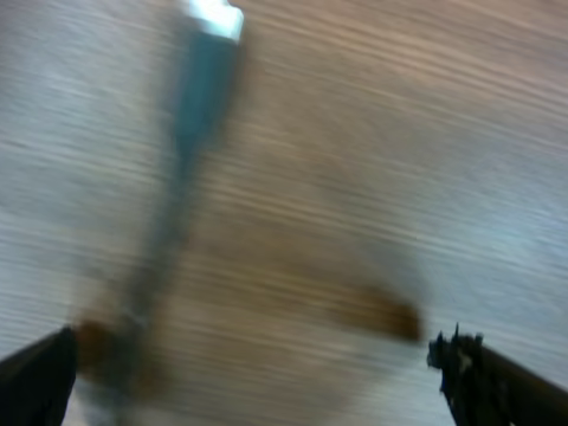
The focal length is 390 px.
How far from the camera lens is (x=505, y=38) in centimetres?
9.3

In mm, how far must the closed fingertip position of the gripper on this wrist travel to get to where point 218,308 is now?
15

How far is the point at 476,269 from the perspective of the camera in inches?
4.10

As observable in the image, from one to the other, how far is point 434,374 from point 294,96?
8.5 centimetres

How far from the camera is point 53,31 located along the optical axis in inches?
3.16

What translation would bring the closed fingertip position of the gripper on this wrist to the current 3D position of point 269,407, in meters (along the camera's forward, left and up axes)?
(0.010, -0.002, -0.019)

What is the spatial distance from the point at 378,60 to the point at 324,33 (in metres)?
0.014

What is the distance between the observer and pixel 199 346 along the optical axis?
9.9 cm

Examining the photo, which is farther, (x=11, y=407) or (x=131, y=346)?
(x=131, y=346)

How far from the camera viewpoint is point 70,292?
9.2 centimetres

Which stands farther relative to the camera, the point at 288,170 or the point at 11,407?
the point at 288,170

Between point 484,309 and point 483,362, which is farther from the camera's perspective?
point 484,309

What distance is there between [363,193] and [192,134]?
0.144 ft

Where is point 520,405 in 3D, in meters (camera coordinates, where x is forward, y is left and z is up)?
(0.070, -0.042, -0.034)

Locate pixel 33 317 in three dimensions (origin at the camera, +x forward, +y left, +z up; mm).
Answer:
(92, 63, -26)

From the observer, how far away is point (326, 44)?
0.290 ft

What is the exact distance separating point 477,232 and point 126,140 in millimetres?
91

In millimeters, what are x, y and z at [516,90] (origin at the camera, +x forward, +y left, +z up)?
(96, -56, 30)

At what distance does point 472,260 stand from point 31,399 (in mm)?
108

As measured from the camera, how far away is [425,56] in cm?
9.2

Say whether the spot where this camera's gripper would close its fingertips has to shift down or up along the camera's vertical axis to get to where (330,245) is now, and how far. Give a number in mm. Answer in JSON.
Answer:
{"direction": "up", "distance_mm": 26}

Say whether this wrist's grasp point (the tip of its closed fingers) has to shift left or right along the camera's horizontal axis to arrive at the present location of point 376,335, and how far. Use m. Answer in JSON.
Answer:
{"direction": "right", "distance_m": 0.031}

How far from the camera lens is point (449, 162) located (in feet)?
0.320

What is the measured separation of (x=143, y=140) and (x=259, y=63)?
3.2 cm

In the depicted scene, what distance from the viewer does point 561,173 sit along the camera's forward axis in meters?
0.102
